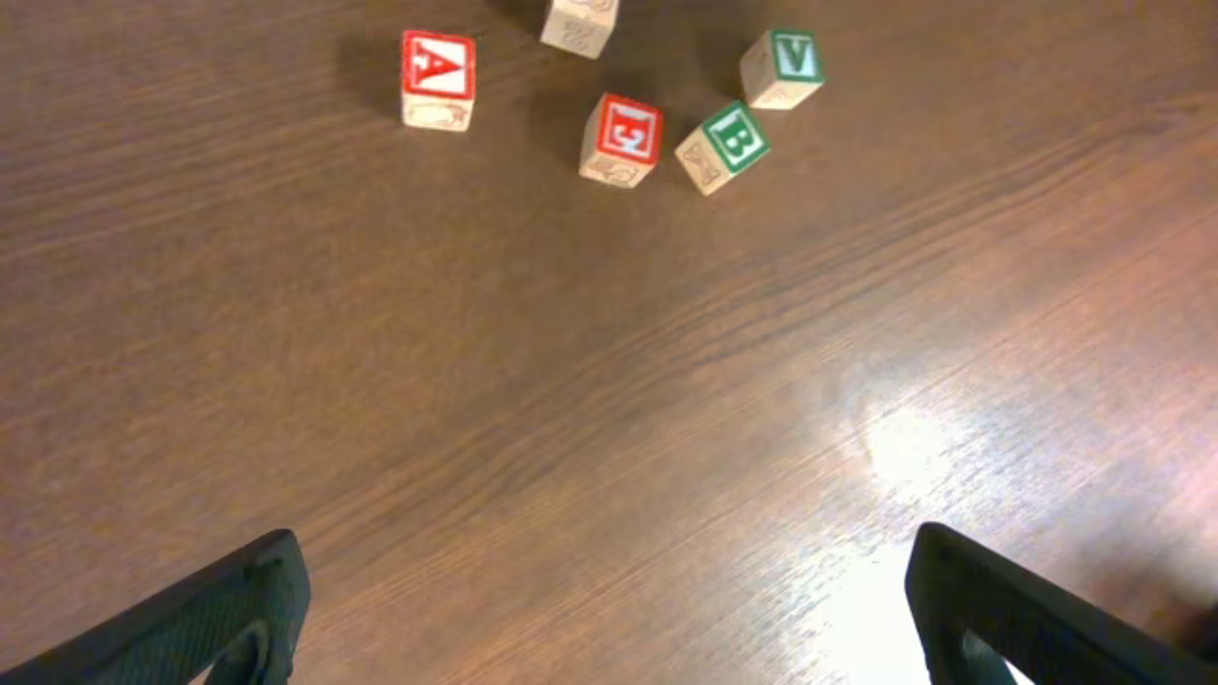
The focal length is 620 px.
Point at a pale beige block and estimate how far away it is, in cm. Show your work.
Pixel: (699, 160)
Edge pixels: (687, 139), (718, 186)
Span in the image = sqrt((718 - 687)**2 + (186 - 139)**2) = 56 px
Physical span ~ 2.9 cm
Distance from the camera = focal length * physical span / span in the image = 620 * 2.9 / 56 = 32.1 cm
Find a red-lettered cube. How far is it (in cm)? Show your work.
Pixel: (438, 56)
Edge pixels: (402, 80), (474, 80)
Span in the image = 474 - 402 = 72 px
Physical span ~ 3.0 cm
Distance from the camera = focal length * physical span / span in the image = 620 * 3.0 / 72 = 25.8 cm
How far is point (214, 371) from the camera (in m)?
0.25
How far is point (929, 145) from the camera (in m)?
0.39
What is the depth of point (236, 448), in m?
0.25
